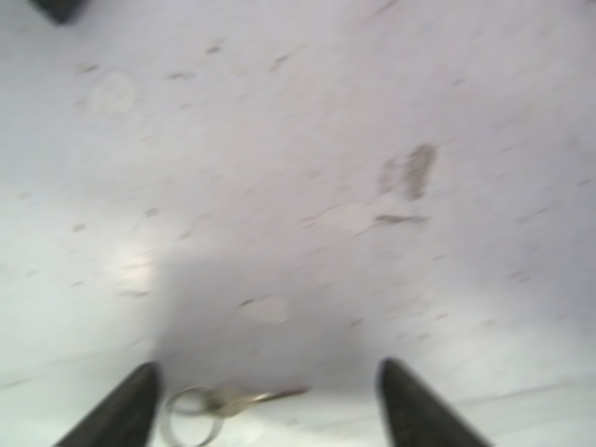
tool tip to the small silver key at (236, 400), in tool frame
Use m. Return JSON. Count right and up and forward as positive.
{"right_m": -0.011, "up_m": -0.016, "forward_m": 0.001}
